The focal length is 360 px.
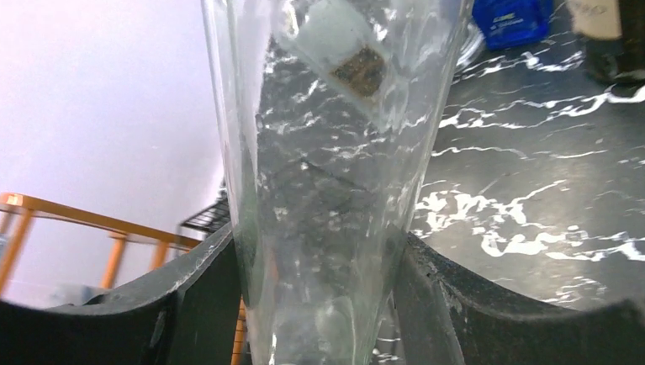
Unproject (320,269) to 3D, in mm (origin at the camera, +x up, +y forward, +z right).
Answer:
(-26, 106, 0)

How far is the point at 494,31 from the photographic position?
15.10 inches

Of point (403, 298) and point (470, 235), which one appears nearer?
point (403, 298)

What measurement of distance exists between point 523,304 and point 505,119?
1.140 feet

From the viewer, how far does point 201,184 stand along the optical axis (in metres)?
0.68

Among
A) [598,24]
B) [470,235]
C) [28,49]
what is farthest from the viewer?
[28,49]

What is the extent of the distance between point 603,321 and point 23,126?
654 millimetres

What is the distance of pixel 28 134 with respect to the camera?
509mm

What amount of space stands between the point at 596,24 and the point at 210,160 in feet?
1.97

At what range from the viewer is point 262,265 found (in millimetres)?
108

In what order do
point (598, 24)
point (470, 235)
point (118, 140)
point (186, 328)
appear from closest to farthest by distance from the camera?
1. point (186, 328)
2. point (598, 24)
3. point (470, 235)
4. point (118, 140)

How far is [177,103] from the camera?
0.65m

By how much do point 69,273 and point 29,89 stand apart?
0.27 m

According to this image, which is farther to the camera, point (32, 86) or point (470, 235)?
point (32, 86)

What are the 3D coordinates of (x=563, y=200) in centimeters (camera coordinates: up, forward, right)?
(-1.6, 31.4, 21.0)

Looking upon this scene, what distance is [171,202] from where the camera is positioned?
2.124 feet

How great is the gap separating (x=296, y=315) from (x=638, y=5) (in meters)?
0.30

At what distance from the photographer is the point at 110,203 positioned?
582mm

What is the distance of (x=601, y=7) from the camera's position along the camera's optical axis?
0.25 metres

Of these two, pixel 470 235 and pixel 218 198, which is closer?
pixel 470 235

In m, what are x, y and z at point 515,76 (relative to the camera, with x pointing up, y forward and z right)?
(0.112, 0.382, 0.203)

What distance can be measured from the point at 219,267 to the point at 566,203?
1.035 ft

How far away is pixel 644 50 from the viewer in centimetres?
27.8
